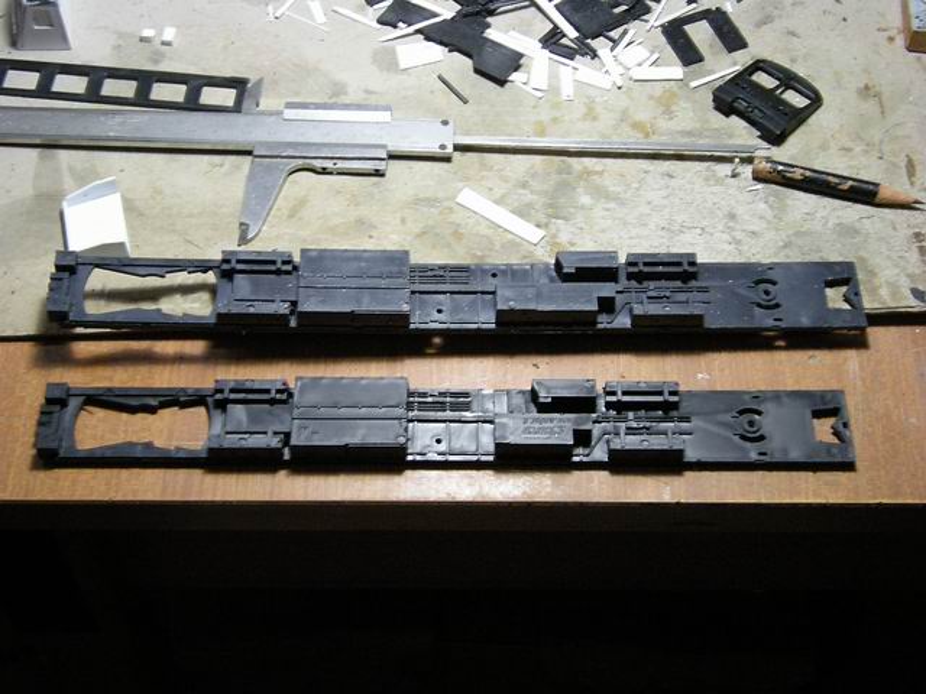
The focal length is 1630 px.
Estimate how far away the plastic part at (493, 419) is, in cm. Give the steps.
Edges: (40, 419), (849, 424)
Real size: about 27.0 cm
Size in the image = sqrt((849 - 40)^2 + (424 - 419)^2) = 809 px
Distance from the camera = focal length * real size / size in the image = 1630 * 27.0 / 809 = 54.4 cm
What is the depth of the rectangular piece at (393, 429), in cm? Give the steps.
Edges: (39, 414), (852, 424)
Real size: about 27.1 cm
Size in the image = sqrt((852 - 39)^2 + (424 - 414)^2) = 813 px
Distance from the camera = focal length * real size / size in the image = 1630 * 27.1 / 813 = 54.3 cm
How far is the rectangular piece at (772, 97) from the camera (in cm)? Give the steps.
Edges: (730, 76), (804, 123)
Real size: about 3.3 cm
Size in the image = sqrt((804 - 730)^2 + (123 - 76)^2) = 88 px
Distance from the camera = focal length * real size / size in the image = 1630 * 3.3 / 88 = 61.1 cm
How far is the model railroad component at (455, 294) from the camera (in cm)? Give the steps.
Edges: (46, 289), (863, 294)
Real size: about 28.1 cm
Size in the image = sqrt((863 - 46)^2 + (294 - 289)^2) = 817 px
Distance from the camera = focal length * real size / size in the image = 1630 * 28.1 / 817 = 56.1 cm
